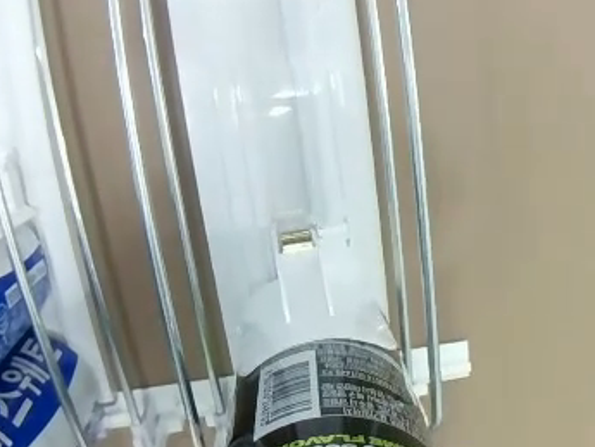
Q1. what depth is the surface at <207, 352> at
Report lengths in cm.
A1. 24.4 cm

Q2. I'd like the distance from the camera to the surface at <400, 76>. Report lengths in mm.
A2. 227 mm

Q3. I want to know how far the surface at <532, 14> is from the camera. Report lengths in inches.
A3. 8.8 in

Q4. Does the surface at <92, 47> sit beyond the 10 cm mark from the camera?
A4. yes

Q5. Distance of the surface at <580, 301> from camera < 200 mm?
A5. no

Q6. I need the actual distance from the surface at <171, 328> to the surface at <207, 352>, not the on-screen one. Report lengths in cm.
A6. 1.8 cm

